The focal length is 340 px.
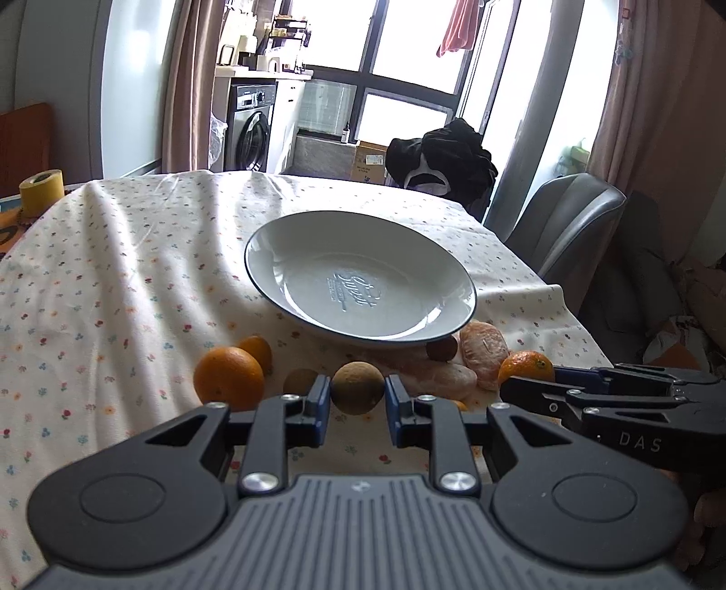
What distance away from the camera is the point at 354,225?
370 mm

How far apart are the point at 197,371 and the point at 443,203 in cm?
55.9

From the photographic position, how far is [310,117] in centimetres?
266.8

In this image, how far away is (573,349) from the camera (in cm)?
32.6

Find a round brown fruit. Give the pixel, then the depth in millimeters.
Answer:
[357, 386], 135 millimeters

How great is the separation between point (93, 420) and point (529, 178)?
4.850 ft

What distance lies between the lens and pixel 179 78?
883 mm

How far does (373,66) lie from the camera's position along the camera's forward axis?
2298 mm

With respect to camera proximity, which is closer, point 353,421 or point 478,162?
point 353,421

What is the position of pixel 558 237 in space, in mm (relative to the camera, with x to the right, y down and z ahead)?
(722, -234, 1051)

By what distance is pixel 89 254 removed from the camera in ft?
0.904

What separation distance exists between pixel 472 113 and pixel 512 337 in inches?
95.44

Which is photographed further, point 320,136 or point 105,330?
point 320,136

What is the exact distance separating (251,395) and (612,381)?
0.224 meters

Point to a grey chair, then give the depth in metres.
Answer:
(566, 218), 1.031 metres

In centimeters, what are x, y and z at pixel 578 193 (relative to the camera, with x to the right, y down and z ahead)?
(80.7, -40.0, 100.1)

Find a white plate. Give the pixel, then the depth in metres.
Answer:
(308, 254), 0.335 metres

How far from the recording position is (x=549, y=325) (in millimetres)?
356

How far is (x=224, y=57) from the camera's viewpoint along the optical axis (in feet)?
4.221

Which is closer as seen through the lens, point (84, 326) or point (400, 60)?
point (84, 326)
